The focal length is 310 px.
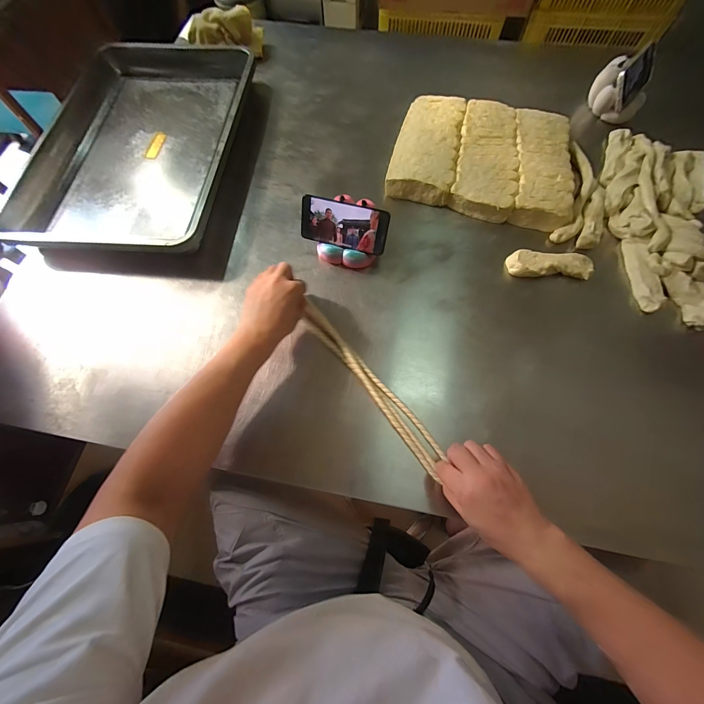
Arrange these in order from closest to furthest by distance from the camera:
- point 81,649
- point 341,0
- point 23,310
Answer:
point 81,649 < point 23,310 < point 341,0

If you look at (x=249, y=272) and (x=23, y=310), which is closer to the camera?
(x=249, y=272)

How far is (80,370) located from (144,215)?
351 mm

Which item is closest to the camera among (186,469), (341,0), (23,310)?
(186,469)

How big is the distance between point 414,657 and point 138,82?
1278 millimetres

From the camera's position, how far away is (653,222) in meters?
0.562

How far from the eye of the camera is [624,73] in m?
0.632

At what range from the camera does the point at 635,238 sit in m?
0.568

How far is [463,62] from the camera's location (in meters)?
0.809

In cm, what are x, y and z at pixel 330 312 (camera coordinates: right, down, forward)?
(-3.8, -7.0, 54.6)

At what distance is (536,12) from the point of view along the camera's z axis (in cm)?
141.5

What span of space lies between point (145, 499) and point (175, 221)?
56.5 cm

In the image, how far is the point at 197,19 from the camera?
0.787 meters

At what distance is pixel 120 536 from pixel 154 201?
0.668 m

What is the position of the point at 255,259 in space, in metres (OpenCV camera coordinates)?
(-0.186, -0.179, 0.594)

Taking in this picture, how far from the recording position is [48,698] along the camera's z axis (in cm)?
18.1

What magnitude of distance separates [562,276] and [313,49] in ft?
3.046

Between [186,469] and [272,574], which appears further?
[272,574]

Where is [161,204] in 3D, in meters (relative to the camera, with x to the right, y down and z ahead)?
(-0.413, -0.321, 0.667)

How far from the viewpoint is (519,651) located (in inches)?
16.54

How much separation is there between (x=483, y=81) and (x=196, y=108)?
28.51 inches

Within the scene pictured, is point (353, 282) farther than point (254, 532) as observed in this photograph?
Yes

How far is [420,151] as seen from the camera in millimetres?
633
